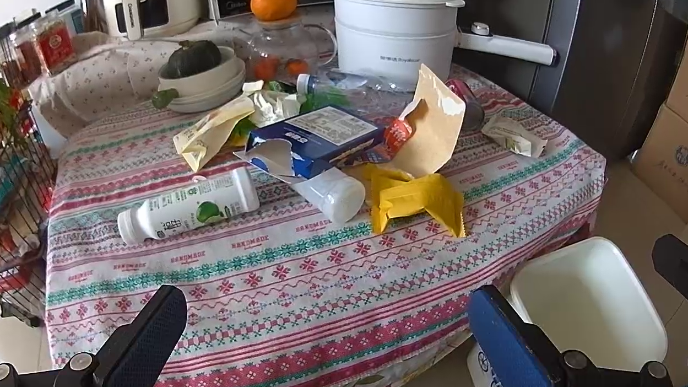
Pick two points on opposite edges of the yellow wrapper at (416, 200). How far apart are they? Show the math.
Physical size ≈ 11.3 cm
Edges: (365, 198), (464, 202)
Apparent size = sqrt((464 - 365)^2 + (202 - 198)^2) = 99 px
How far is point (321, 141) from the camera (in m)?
0.363
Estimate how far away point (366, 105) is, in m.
0.537
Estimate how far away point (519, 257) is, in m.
0.321
